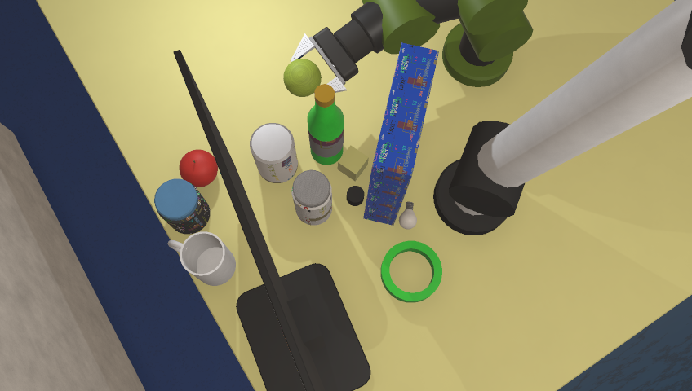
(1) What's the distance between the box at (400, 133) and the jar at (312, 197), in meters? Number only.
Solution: 0.201
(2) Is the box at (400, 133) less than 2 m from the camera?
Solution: Yes
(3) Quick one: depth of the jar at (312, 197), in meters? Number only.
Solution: 0.955
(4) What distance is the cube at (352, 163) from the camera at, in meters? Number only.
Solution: 1.063
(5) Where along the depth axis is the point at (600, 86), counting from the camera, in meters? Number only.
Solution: 0.598
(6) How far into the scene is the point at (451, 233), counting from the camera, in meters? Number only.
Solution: 1.070
